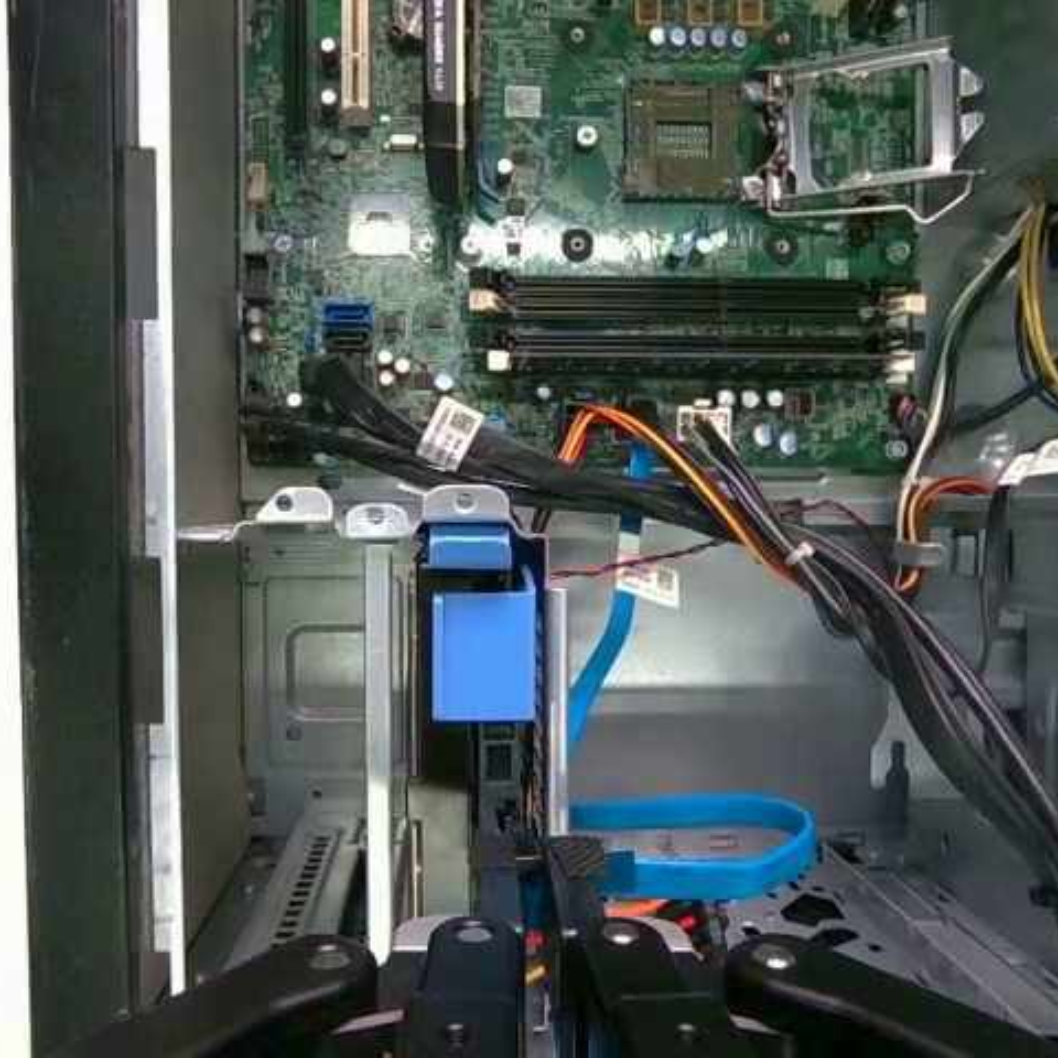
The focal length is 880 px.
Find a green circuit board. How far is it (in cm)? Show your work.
Position in the image: (340, 219)
Endpoints: (241, 235), (913, 235)
Span in the image = 913 - 241 = 672 px
Physical span ≈ 24.6 cm
Distance = focal length * physical span / span in the image = 880 * 24.6 / 672 = 32.2 cm
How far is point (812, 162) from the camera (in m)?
0.32
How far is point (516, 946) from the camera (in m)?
0.11
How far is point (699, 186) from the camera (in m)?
0.32
